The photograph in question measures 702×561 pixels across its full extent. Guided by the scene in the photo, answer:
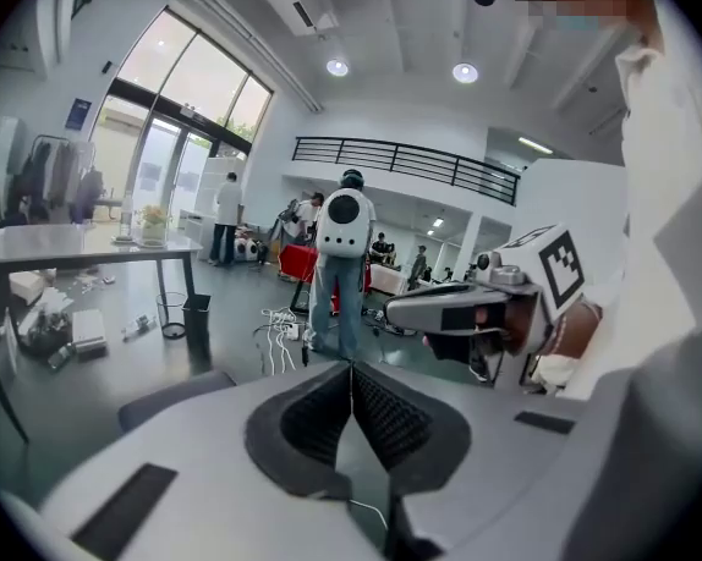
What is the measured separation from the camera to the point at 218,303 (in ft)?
5.603

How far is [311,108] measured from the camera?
4459mm

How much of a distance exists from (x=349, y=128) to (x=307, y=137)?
1333 millimetres

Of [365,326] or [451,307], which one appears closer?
[451,307]

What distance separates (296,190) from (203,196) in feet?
10.977

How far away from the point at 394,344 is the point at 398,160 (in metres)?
4.365

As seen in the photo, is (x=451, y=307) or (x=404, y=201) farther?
(x=404, y=201)

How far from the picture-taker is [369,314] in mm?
2674

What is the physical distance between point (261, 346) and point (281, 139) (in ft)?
18.446

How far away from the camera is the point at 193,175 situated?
2.913 metres

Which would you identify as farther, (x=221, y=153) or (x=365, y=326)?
(x=221, y=153)

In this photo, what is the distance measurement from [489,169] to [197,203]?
22.203ft

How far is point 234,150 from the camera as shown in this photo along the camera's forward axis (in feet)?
11.515

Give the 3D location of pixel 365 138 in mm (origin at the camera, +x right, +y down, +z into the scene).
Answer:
(398, -3890, 4247)

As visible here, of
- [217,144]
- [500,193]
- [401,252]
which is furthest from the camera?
[401,252]

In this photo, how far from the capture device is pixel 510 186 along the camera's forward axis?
3321 millimetres

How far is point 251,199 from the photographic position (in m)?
4.236

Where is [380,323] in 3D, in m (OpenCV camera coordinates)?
(0.405, 0.584, 2.465)

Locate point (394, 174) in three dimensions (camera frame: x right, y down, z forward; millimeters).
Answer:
(1096, -2653, 4125)

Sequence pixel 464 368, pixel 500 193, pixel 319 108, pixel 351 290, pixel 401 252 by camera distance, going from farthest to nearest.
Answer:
pixel 401 252 > pixel 319 108 > pixel 500 193 > pixel 464 368 > pixel 351 290

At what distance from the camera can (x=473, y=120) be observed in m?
3.327

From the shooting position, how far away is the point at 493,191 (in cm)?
351.2

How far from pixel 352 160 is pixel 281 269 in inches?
162.65
